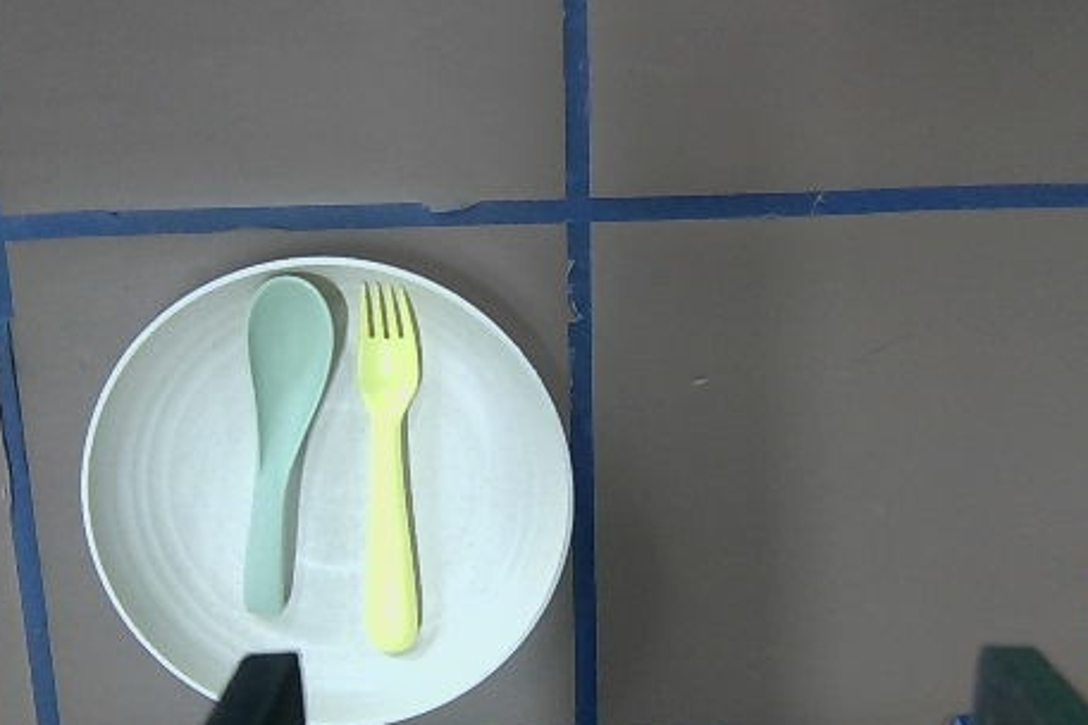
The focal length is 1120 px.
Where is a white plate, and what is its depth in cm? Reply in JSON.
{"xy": [168, 466], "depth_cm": 46.8}
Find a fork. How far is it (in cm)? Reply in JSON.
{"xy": [385, 342], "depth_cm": 45.7}
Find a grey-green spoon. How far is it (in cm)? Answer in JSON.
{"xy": [289, 335], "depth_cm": 44.9}
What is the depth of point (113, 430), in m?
0.461
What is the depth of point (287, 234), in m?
0.457
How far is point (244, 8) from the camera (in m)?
0.437
